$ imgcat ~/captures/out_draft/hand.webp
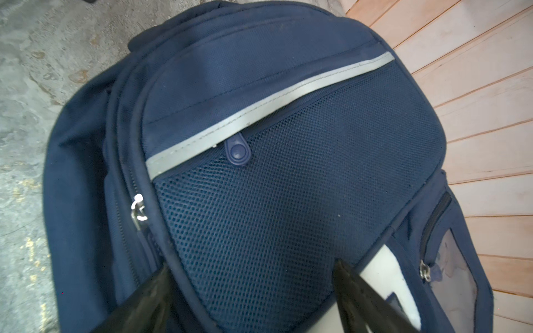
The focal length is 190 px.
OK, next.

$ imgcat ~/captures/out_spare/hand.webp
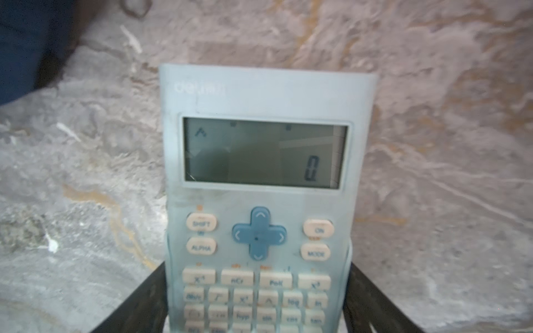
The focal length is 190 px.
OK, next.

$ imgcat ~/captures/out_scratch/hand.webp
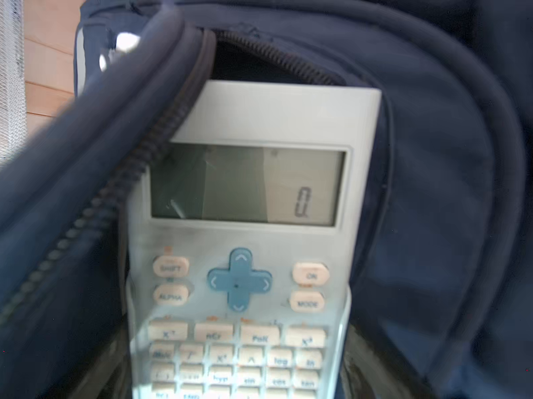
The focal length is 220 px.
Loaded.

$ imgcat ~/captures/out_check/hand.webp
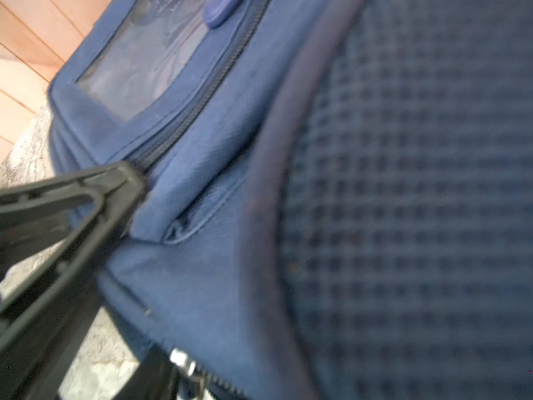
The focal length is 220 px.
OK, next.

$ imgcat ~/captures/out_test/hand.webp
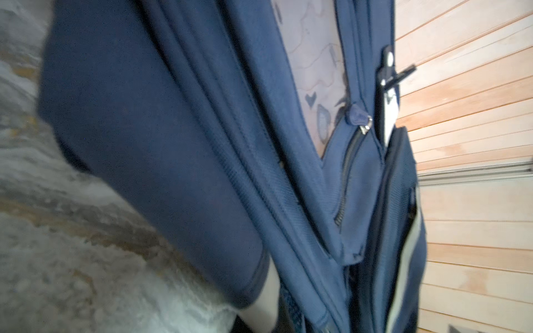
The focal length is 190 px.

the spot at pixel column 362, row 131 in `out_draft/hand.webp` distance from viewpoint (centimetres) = 14.5
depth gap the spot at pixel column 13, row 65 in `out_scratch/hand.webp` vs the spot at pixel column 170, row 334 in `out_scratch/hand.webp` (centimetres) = 21.0
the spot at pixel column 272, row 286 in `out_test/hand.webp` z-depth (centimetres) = 7.8
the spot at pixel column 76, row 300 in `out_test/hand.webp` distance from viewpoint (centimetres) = 7.9
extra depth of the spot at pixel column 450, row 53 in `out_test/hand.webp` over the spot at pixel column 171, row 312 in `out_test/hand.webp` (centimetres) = 24.3
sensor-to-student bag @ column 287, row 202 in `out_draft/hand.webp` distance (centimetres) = 10.7
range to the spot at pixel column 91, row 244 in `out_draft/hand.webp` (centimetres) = 10.2
